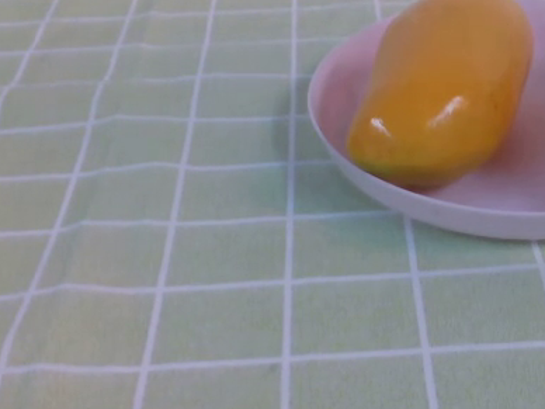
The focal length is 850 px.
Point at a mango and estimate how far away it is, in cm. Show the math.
Pixel: (436, 111)
Endpoints: (374, 61), (516, 112)
Apparent size = sqrt((516 - 374)^2 + (112 - 61)^2) = 151 px
Physical size ≈ 6.3 cm
Distance from the camera = focal length * physical size / apparent size = 850 * 6.3 / 151 = 35.5 cm
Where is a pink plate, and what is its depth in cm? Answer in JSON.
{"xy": [538, 198], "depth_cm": 35.4}
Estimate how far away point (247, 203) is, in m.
0.36
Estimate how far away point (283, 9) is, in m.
0.50
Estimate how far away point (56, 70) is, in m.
0.46
